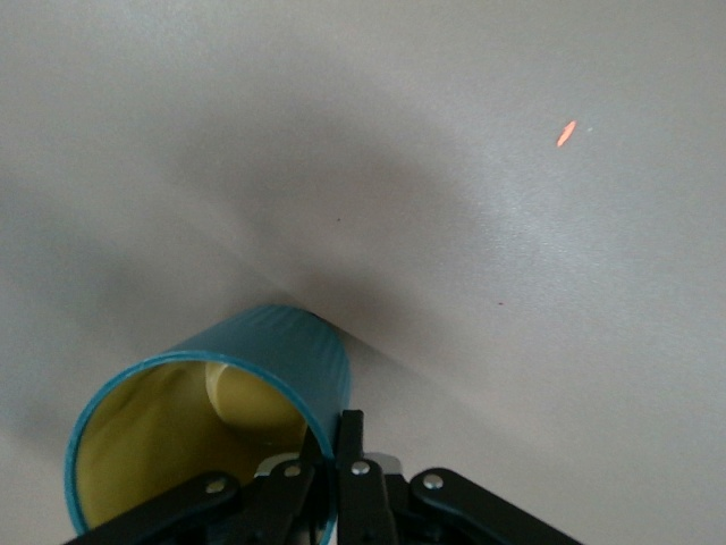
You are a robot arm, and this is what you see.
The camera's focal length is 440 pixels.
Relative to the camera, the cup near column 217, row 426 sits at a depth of 21.0 cm.
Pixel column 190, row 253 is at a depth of 20.7 cm.
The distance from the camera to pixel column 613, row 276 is 18.8 cm.
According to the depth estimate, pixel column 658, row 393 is 19.6 cm from the camera.
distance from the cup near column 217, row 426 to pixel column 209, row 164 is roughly 12.3 cm
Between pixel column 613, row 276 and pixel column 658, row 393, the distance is 5.9 cm.
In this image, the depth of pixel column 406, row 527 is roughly 10.8 cm.
